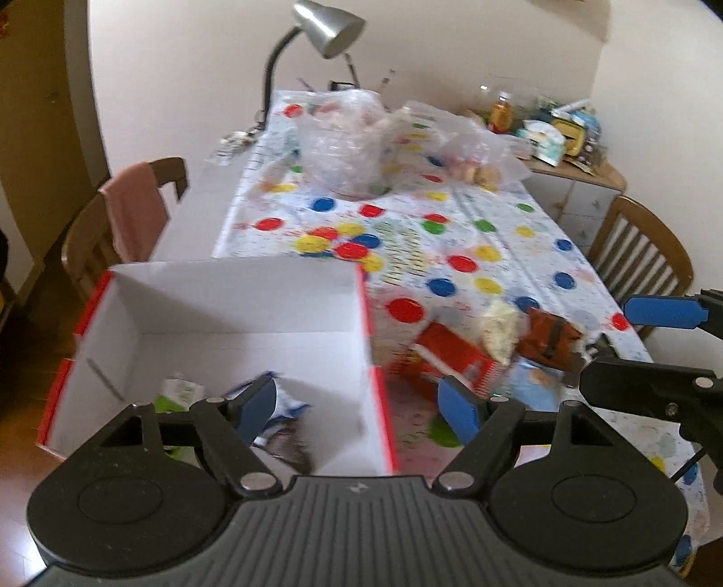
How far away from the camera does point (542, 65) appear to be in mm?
821

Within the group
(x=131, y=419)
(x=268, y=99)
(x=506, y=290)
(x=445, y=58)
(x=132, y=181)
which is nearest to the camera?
(x=131, y=419)

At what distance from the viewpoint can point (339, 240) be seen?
19.58 inches

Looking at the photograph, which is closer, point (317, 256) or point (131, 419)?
point (131, 419)

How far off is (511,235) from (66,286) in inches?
76.96

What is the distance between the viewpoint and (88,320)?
234 millimetres

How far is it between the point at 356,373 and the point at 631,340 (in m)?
0.43

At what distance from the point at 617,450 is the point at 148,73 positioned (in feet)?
3.79

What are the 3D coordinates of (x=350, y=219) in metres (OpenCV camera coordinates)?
(-0.012, -0.132, 0.538)

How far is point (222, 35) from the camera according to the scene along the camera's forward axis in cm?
66.2

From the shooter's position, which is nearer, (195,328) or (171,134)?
(195,328)

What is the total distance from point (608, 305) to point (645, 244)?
0.67m

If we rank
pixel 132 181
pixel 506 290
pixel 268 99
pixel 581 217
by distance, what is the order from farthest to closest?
pixel 581 217 → pixel 268 99 → pixel 132 181 → pixel 506 290

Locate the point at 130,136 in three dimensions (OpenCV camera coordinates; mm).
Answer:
(-720, -523, 803)

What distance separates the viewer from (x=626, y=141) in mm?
806

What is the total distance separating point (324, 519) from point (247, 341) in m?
0.33

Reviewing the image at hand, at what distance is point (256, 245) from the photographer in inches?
18.62

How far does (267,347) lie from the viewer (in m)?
0.35

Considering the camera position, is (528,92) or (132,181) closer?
(132,181)

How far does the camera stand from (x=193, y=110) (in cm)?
80.3

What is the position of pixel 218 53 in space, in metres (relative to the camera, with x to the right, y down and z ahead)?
(-0.389, -0.693, 0.698)

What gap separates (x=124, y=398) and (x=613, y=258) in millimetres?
1330

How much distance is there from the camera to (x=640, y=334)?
79.8 centimetres
